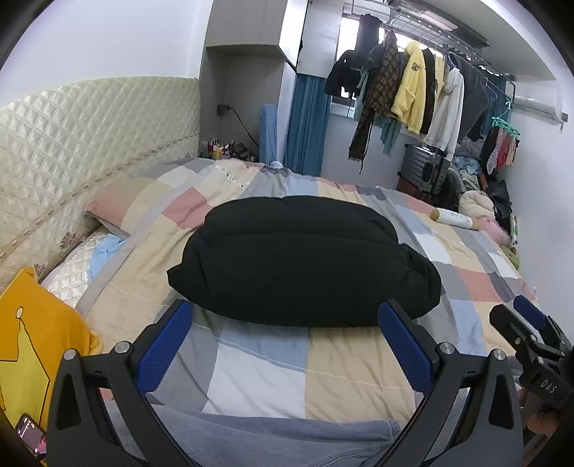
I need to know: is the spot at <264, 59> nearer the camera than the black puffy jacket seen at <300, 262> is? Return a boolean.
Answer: False
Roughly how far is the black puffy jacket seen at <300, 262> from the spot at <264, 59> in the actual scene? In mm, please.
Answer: 1528 mm.
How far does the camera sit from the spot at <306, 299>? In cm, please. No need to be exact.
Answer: 34 cm.
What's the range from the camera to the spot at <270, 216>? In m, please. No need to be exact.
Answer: 0.42 m.
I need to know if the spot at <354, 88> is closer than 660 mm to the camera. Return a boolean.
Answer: False
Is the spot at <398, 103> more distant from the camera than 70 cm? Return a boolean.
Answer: True
